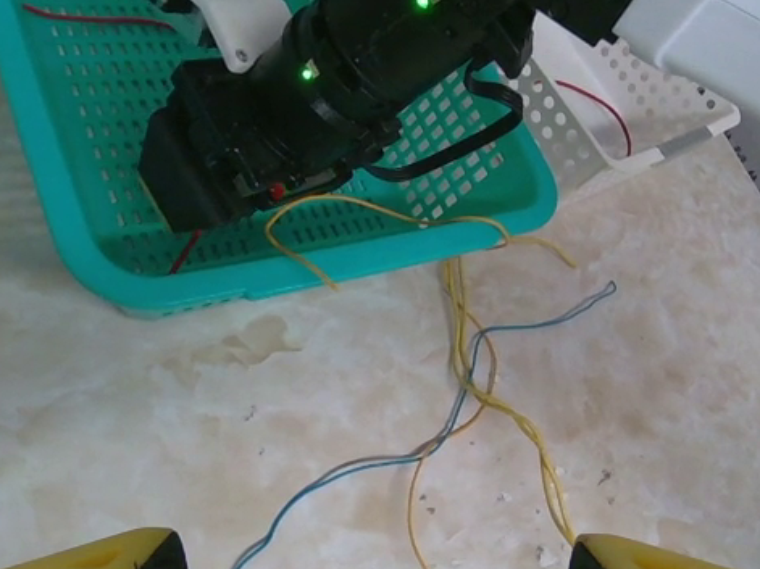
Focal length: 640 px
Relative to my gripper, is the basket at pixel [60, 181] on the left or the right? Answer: left
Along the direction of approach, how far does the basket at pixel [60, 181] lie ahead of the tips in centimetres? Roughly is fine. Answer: approx. 17cm
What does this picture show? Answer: A black robotic arm or gripper with green lights reaches over a teal plastic basket, with a white basket beside it and yellow, orange and blue wires lying on a pale, mottled surface.
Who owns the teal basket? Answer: I can't tell from the photo who owns it.
